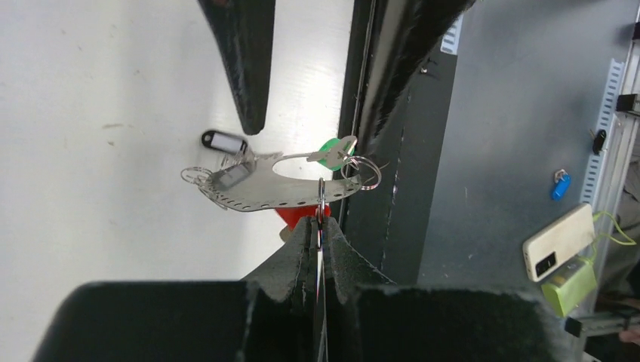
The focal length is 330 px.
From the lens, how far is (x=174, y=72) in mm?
321

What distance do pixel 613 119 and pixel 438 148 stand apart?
40.8 cm

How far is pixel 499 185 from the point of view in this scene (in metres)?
0.51

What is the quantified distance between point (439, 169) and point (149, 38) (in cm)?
38.2

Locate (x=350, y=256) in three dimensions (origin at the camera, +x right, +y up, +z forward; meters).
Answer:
(0.008, -0.021, 0.096)

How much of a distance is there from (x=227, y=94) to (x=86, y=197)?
0.551ft

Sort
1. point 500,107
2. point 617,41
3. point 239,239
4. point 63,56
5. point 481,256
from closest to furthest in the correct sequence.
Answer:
point 63,56 → point 239,239 → point 500,107 → point 481,256 → point 617,41

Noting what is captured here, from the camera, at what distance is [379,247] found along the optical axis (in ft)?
1.45

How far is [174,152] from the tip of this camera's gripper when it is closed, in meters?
0.24

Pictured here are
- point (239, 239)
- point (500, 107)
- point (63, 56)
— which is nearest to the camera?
point (63, 56)

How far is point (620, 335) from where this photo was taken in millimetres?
696

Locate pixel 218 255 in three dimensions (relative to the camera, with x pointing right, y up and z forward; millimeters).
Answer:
(-118, -80, 365)

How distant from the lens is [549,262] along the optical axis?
569 millimetres

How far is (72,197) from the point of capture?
30.5 cm

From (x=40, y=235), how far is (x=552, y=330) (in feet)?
1.29

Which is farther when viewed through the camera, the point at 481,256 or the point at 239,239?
the point at 481,256

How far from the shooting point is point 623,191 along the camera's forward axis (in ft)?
2.14

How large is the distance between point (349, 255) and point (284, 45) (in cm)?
31.5

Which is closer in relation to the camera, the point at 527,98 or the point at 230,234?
the point at 230,234

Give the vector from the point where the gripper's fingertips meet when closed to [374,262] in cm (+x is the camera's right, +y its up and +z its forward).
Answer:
(6.9, -8.7, 29.2)

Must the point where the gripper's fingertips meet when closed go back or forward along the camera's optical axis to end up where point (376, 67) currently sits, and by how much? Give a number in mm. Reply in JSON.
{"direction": "back", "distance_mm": 53}

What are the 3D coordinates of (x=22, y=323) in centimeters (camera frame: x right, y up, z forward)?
(-28.5, -13.2, 30.7)

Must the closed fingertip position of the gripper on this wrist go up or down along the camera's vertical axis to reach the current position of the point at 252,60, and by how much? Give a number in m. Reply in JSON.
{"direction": "up", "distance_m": 0.056}

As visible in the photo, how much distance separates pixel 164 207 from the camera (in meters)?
0.34

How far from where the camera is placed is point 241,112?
4.42 inches

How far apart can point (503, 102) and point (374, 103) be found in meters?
0.47

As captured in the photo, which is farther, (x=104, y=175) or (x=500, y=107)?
(x=500, y=107)
